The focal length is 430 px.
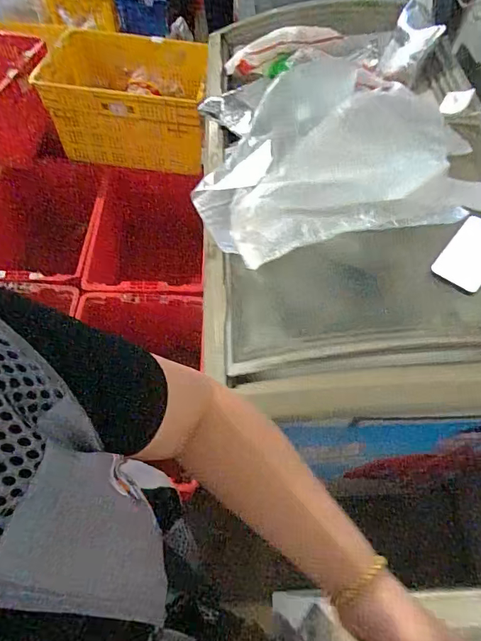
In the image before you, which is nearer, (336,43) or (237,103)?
(237,103)

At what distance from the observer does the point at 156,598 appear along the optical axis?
11.29 inches

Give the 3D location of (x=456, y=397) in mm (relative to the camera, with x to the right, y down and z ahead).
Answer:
(300, 107, 593)

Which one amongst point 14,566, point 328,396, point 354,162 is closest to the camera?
point 14,566

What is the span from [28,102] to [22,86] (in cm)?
5.2

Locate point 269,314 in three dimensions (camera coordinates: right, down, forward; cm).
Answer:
(5.0, -1.1, 74.9)

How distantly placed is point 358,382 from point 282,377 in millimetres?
116

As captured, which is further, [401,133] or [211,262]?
[401,133]

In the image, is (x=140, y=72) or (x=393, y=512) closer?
(x=393, y=512)

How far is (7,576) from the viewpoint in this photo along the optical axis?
0.200m

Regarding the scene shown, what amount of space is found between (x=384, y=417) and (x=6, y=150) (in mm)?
1517

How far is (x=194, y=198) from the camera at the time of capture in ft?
2.915

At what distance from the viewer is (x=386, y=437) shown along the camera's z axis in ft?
2.355

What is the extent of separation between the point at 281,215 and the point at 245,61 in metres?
0.549

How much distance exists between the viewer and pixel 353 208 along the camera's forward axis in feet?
2.489

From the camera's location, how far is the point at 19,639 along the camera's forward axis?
200 mm

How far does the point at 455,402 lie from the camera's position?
1.955ft

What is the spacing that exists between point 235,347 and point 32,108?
1.373m

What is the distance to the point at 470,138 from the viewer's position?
2.881ft

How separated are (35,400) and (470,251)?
0.697 meters

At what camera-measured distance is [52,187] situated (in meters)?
1.521

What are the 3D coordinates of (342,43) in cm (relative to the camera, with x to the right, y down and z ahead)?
(29.4, -79.9, 123.1)

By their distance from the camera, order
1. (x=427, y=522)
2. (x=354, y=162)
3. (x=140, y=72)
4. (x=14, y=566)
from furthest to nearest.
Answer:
(x=140, y=72) → (x=427, y=522) → (x=354, y=162) → (x=14, y=566)
